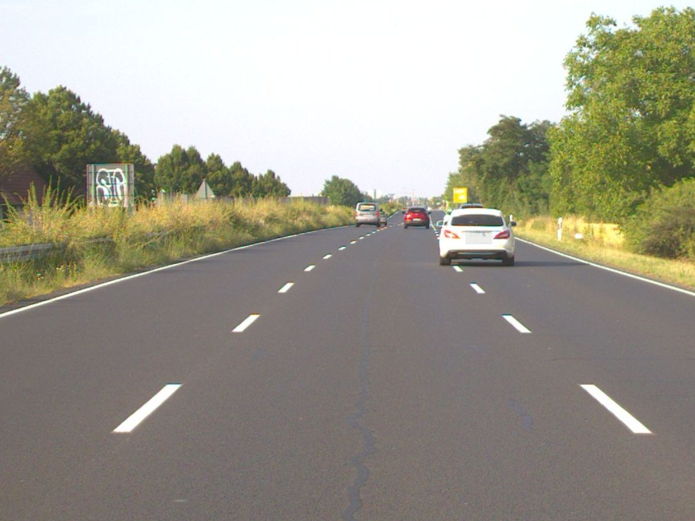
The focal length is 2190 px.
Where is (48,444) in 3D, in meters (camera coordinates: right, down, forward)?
(-1.95, 1.20, 14.40)

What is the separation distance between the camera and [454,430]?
15.0 meters

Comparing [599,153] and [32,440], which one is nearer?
[32,440]

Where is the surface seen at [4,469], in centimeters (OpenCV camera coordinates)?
(-198, 120, 1274)

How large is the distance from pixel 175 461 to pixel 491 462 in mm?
1907

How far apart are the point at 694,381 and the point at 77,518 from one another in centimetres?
945

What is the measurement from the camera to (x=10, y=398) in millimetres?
17430

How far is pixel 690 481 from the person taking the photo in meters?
12.5

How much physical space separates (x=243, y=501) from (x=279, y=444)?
2884mm

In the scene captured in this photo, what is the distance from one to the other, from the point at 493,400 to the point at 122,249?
32.9 meters

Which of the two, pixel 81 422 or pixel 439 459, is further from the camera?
pixel 81 422

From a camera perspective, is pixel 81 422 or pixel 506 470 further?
pixel 81 422

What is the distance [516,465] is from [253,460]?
1.61m

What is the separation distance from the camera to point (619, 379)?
1935cm

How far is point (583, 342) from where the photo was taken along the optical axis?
2471cm

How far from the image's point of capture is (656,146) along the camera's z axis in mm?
78776

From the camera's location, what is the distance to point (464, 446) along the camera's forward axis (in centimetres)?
1429

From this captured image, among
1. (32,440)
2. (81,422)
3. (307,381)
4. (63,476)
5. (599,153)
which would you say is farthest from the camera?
(599,153)

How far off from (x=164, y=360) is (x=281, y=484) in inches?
372

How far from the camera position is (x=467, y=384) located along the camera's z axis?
19044 mm

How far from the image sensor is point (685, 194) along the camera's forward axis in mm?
71753

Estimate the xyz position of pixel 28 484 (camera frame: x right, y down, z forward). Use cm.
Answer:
(-177, 123, 1218)

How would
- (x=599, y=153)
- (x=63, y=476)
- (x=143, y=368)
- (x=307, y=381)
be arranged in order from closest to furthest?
(x=63, y=476) → (x=307, y=381) → (x=143, y=368) → (x=599, y=153)
